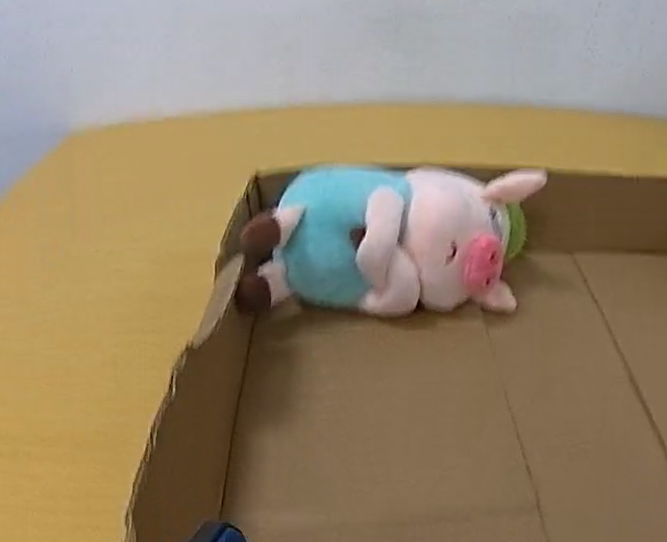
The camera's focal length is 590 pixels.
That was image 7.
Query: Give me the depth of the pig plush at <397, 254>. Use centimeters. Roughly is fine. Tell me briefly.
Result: 40cm from the camera.
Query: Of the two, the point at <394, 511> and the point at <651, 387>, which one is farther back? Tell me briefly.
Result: My answer is the point at <651, 387>.
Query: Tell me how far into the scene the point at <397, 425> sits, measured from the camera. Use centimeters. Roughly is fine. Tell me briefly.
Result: Around 35cm.
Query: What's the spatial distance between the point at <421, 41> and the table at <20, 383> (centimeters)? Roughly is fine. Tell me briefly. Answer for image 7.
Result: Roughly 76cm.
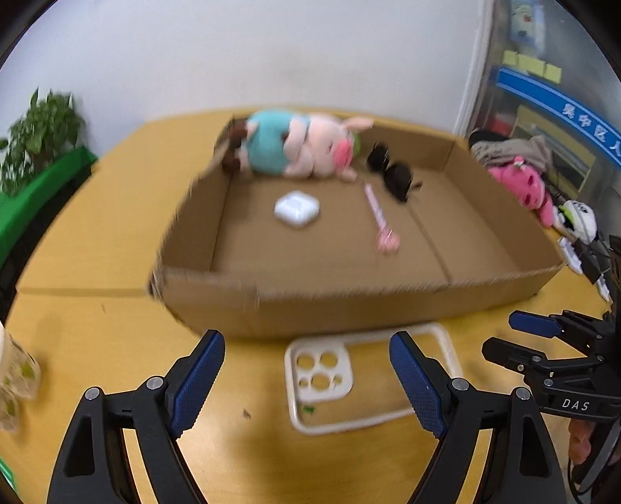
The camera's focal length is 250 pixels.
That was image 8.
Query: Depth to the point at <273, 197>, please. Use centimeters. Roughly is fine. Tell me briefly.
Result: I'd say 33cm.
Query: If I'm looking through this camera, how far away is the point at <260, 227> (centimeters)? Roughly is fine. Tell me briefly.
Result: Its depth is about 28cm.
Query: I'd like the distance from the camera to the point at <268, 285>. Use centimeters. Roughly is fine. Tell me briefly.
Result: About 22cm from the camera.
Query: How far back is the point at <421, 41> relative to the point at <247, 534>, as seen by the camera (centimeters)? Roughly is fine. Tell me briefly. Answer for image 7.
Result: About 62cm.
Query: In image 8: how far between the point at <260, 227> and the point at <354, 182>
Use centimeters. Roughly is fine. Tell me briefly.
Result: Roughly 18cm.
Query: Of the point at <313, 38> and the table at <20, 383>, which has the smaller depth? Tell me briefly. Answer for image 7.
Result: That's the table at <20, 383>.
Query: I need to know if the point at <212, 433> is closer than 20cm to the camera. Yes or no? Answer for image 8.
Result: yes
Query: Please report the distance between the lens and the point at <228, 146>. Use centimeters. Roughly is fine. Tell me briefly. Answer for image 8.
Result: The depth is 29cm.
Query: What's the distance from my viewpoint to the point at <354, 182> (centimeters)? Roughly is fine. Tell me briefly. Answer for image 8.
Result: It's roughly 38cm from the lens.
